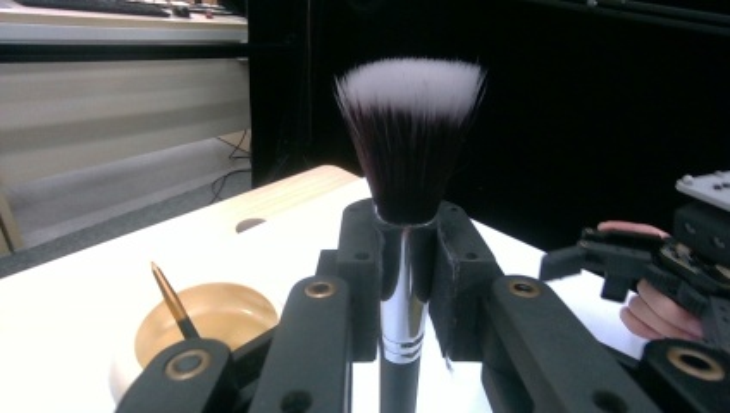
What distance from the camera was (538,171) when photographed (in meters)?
1.088

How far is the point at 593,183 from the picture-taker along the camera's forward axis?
1028mm

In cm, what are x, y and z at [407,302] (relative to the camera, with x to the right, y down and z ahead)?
(1.0, 2.4, 9.3)

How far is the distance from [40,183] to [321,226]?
1.527m

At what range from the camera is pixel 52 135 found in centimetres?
118.1

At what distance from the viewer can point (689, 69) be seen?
2.802 ft

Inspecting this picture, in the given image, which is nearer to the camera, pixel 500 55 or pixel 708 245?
pixel 708 245

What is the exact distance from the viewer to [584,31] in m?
0.929

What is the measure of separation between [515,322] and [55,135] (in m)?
1.541

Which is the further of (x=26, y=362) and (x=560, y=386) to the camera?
(x=26, y=362)

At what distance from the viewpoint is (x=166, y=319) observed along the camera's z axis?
0.224 meters

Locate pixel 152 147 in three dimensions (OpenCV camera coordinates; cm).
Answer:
(-84.4, -23.5, 147.1)

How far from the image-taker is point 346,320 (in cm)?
6.2

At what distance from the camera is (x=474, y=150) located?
1163 mm

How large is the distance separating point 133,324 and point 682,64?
3.772 ft

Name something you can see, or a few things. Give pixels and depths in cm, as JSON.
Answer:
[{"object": "cup", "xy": [212, 317], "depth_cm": 25.0}, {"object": "white-tipped bristles", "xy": [408, 129], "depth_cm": 7.4}]

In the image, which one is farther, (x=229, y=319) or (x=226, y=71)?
(x=226, y=71)

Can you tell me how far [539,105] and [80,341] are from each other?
1096mm
